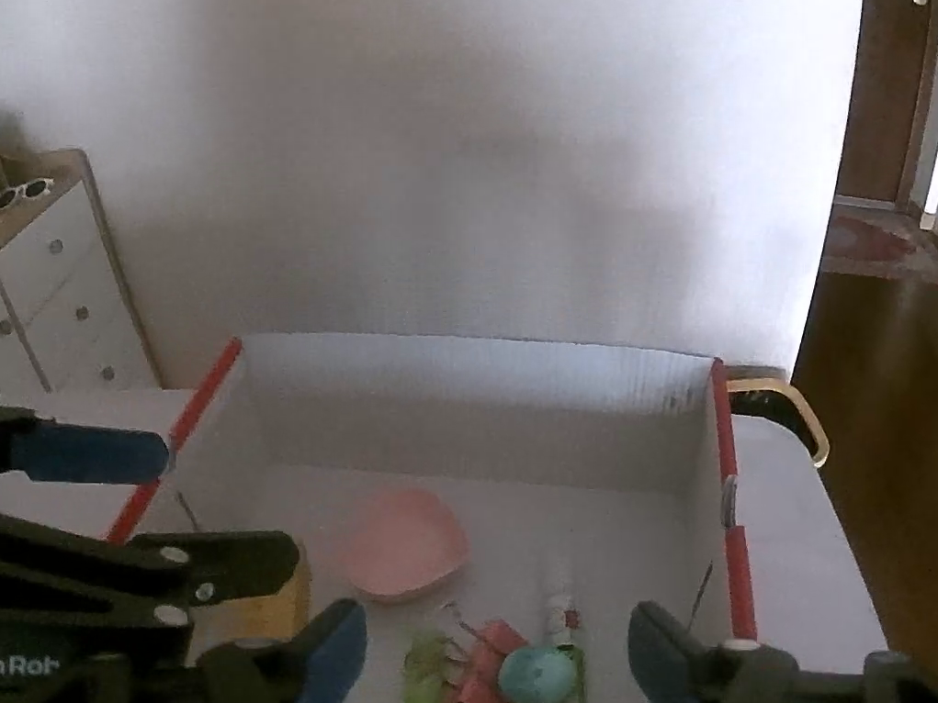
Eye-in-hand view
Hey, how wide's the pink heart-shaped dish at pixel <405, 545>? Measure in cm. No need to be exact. Best guess: 7 cm.
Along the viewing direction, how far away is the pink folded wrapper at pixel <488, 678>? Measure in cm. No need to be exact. Maybe 32 cm.
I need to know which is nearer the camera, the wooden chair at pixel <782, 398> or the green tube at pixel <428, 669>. I'd say the green tube.
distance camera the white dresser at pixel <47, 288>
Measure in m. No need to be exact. About 0.90 m from the camera.
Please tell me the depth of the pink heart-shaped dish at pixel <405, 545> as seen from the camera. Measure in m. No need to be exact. Looks like 0.38 m.
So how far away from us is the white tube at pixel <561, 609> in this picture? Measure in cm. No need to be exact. The depth is 35 cm.
